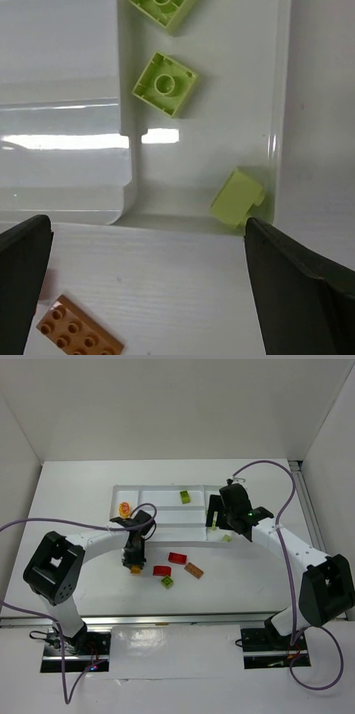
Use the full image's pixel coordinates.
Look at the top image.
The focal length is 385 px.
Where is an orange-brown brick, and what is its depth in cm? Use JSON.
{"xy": [81, 336], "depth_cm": 29.2}
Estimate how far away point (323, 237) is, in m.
0.26
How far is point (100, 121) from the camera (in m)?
0.28
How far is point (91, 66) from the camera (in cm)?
27.2
